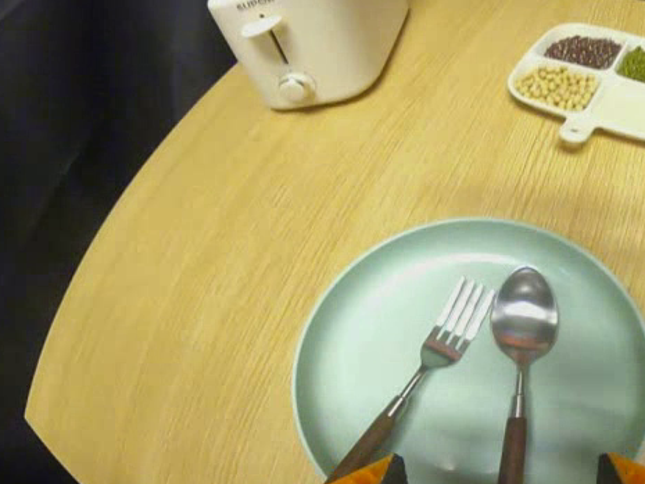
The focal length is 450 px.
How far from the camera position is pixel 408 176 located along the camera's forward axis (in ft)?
1.196

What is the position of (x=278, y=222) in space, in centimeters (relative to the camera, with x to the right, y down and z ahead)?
(-3.9, -1.9, 39.2)

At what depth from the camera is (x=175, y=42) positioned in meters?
0.848

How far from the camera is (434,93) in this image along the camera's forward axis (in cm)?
41.4

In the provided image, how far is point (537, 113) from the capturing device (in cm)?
35.1

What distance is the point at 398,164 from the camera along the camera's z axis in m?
0.377

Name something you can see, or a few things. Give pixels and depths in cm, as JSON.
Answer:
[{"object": "fork", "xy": [434, 354], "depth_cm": 26.3}, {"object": "toaster", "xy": [314, 13], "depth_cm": 34.2}, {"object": "pale green plate", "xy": [359, 347], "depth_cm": 28.4}, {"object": "spoon", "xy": [518, 390], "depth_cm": 23.0}]

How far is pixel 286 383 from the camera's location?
0.307 m

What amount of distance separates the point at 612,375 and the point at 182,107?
101.3 centimetres

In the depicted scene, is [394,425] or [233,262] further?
[233,262]

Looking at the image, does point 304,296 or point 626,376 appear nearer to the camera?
point 626,376

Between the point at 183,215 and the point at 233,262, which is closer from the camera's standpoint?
the point at 233,262

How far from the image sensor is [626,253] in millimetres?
254

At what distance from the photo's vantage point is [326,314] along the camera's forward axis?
0.287 meters

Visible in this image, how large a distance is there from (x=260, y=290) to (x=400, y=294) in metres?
0.123

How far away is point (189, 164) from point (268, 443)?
0.347 metres

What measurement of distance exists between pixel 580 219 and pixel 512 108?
14.7 centimetres

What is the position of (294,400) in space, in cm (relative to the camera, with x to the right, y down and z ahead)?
(-2.2, 10.5, 25.9)
